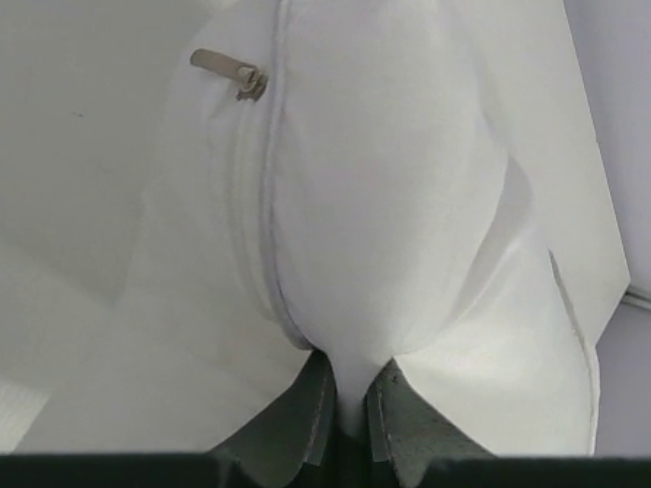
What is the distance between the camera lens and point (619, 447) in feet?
3.140

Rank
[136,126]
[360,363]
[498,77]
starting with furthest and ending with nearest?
[498,77] → [136,126] → [360,363]

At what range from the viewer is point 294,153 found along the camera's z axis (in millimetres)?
157

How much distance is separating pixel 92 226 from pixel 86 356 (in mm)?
81

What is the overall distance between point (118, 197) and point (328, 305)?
0.791 feet

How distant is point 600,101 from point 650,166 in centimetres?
12.6

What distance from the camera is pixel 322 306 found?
0.140 metres

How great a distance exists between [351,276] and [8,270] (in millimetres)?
247

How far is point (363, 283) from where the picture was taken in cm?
14.0

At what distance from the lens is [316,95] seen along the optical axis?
16.0cm

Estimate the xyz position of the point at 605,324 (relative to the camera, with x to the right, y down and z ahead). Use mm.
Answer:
(511, 145, 1005)

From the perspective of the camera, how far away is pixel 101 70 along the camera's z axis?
320mm

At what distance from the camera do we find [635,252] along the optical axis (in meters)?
0.957

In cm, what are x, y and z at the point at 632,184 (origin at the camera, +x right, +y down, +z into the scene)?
(44.7, -8.7, 80.9)

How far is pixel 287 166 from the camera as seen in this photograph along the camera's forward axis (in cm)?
15.6

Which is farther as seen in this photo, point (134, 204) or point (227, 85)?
point (134, 204)

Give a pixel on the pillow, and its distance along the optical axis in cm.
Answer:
(380, 171), 15.5 cm

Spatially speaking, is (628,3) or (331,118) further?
(628,3)
